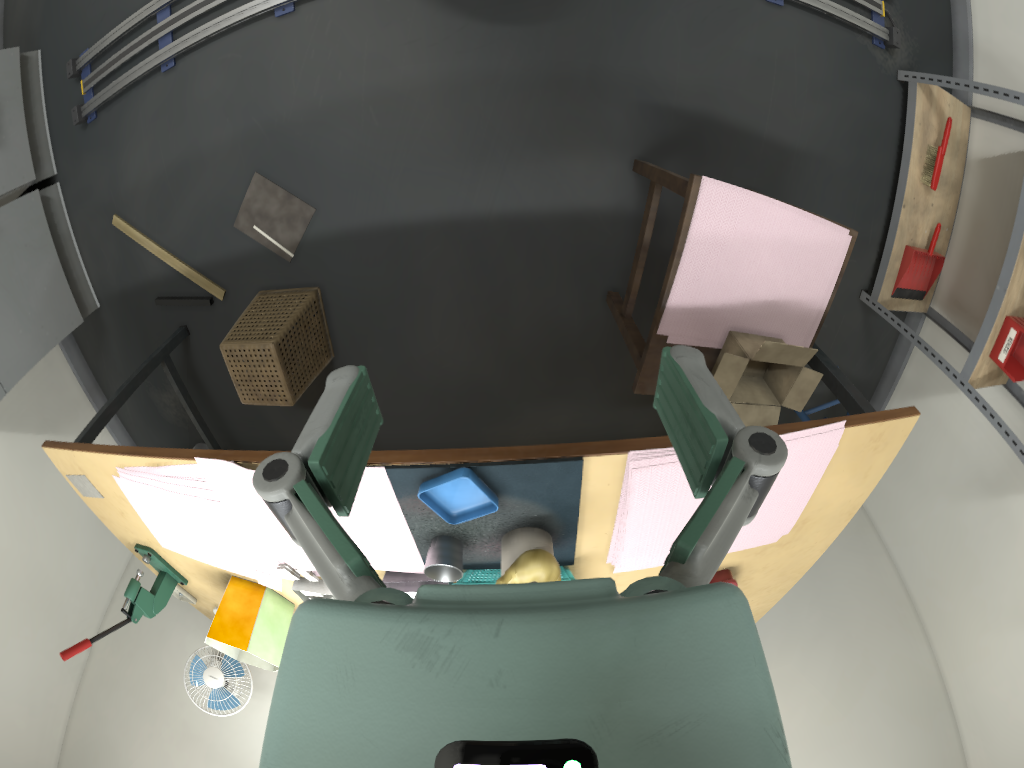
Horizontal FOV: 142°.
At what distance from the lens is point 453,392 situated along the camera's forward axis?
1.437 m

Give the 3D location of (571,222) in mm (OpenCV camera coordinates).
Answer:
(166, -449, 1083)

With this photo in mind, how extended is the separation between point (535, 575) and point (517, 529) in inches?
3.66

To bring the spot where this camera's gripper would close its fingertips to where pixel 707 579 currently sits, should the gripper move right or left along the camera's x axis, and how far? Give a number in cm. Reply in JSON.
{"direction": "right", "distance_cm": 3.9}

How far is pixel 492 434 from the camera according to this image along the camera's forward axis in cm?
155.9

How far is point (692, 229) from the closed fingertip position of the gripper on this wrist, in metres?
0.675

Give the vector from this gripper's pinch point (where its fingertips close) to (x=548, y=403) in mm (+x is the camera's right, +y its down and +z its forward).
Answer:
(129, 70, 1334)

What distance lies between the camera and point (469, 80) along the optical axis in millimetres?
845

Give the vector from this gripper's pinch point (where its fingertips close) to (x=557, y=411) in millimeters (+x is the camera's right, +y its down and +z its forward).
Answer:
(164, 100, 1357)

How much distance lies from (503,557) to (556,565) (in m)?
0.090

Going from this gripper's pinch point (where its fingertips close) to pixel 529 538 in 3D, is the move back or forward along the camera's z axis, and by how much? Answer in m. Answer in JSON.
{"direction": "forward", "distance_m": 0.484}

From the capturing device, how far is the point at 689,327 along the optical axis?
0.782 meters

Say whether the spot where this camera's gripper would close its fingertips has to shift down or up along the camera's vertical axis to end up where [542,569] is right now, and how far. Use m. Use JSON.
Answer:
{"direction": "down", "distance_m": 0.270}

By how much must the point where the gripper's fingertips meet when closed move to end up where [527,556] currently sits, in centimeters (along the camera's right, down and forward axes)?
(2.2, 25.5, 43.9)

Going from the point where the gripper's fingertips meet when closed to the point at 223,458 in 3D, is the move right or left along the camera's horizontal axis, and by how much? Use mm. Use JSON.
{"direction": "left", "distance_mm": 491}

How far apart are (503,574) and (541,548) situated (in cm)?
7.2

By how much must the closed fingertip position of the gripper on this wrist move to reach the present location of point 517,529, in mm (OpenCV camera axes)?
(8, 234, 502)

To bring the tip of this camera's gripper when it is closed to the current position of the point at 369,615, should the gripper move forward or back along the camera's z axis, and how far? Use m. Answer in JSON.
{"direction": "back", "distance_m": 0.085}

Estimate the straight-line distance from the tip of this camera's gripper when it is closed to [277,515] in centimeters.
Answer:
8.4

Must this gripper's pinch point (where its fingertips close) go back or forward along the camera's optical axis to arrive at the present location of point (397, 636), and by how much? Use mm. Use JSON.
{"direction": "back", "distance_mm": 88}
